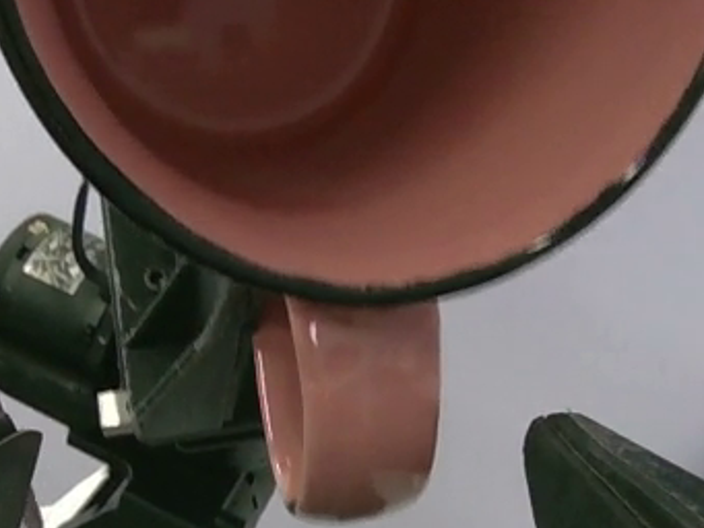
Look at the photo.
Is the separation between point column 614, row 73 and the camera under 190 millimeters? Answer: yes
How far is point column 257, row 50 away from point column 5, row 500? Answer: Straight line: 98 millimeters.
Please give distance of point column 591, row 376 from point column 331, row 279. Answer: Somewhere around 733 millimeters.
Estimate the camera's range to point column 257, row 50. Answer: It's about 180 millimeters away.
Say the depth of point column 459, row 438. Answer: Point column 459, row 438 sits about 788 millimeters away.
Range to point column 331, row 279? Answer: It's 110 millimeters away.
What's the z-distance of point column 591, row 376 from the camera? Answer: 804 millimeters.
What depth would a depth sensor at the camera report for point column 624, row 454? Answer: That's 120 millimeters.
